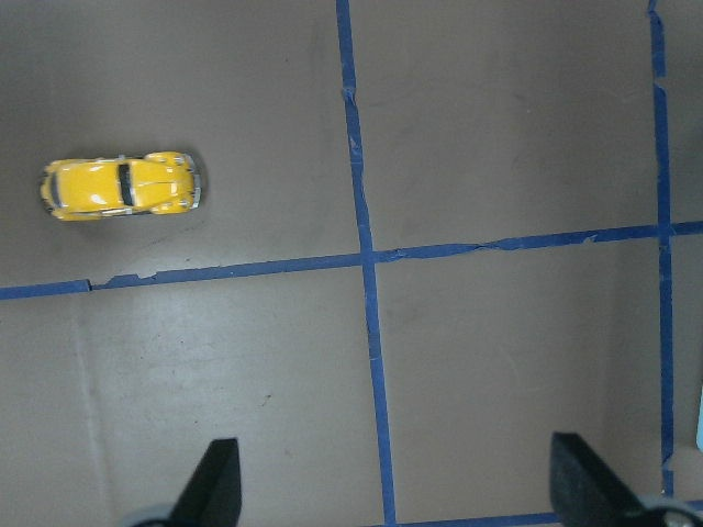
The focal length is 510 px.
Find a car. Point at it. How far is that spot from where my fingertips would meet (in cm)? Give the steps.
Where the fingertips would meet: pixel (392, 450), depth ≈ 16.0 cm
Car: pixel (159, 181), depth ≈ 38.6 cm
Forward = object depth - fingertip depth = 38.6 - 16.0 = 22.6 cm
Right of the fingertips ≈ -16.1 cm
Down from the fingertips ≈ -12.0 cm
Distance = √(forward² + right² + down²) = √(22.6² + (-16.1)² + (-12.0)²) = 30.2 cm
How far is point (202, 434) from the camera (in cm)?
43.8
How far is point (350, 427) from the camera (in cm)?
43.4
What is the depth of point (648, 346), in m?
0.418
